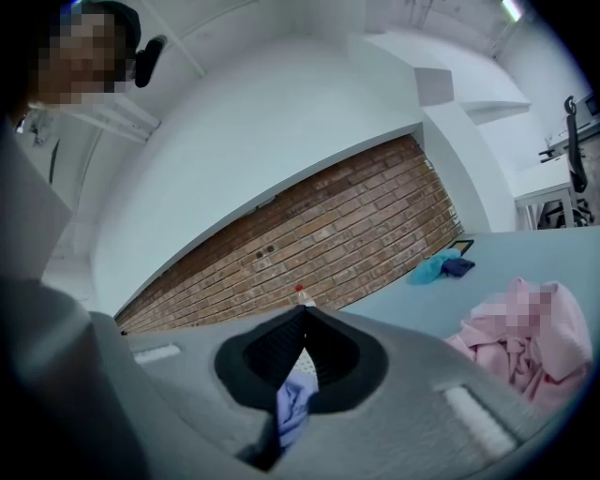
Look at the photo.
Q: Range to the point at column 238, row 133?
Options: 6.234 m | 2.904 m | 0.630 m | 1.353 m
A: 0.630 m
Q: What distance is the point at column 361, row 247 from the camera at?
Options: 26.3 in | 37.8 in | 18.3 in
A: 26.3 in
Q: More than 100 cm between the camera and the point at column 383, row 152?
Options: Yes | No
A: No
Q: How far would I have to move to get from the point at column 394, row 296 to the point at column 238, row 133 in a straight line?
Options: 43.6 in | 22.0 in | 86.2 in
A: 43.6 in
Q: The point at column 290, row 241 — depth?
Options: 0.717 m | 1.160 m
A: 0.717 m
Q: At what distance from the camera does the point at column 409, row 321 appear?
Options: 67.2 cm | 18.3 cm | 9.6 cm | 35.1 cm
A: 35.1 cm
